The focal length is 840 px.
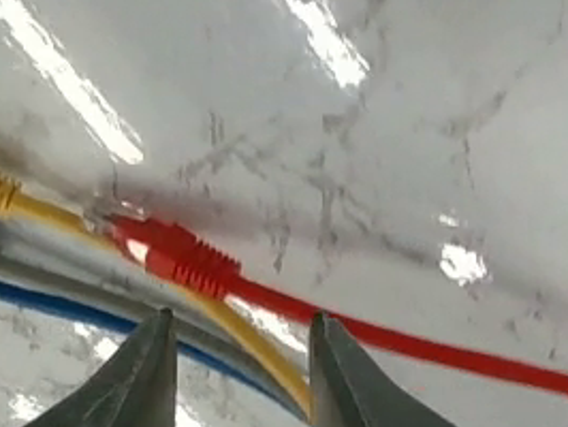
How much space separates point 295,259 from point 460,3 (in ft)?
0.283

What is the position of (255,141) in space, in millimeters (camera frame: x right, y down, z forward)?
(-7, -17, 200)

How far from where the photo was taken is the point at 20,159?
22.1 cm

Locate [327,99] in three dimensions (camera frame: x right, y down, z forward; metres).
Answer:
(0.010, -0.025, 0.187)

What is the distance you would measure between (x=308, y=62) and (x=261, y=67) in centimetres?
1.1

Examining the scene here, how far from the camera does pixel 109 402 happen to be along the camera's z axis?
0.101 meters

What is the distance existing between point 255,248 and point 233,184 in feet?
0.075

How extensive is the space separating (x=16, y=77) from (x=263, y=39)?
0.065 meters

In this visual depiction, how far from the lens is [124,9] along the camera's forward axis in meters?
0.181

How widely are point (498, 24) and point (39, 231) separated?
0.464ft

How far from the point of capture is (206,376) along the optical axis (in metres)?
0.273

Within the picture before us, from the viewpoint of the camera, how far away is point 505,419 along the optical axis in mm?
254

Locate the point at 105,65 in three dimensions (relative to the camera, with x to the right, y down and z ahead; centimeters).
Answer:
(-4.2, -3.5, 19.3)

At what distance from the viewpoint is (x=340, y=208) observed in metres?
0.209

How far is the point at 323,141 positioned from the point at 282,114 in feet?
0.038

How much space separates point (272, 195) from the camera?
0.210 meters

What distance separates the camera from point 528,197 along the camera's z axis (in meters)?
0.194

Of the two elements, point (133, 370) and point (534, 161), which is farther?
point (534, 161)

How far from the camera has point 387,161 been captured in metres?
0.196
